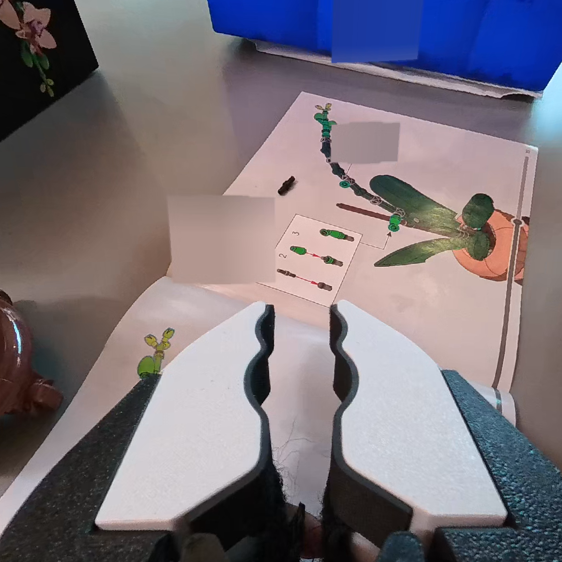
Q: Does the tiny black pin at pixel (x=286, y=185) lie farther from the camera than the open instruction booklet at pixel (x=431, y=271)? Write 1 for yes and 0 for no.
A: 1
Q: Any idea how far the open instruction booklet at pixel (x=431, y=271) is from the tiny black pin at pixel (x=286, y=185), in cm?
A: 10.3 cm.
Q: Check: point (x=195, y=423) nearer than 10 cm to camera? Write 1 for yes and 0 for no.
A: 1
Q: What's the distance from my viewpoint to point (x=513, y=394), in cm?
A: 16.4 cm.
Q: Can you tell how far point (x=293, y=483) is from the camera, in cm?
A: 14.2 cm.
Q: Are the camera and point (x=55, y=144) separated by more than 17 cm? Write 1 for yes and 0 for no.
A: 1
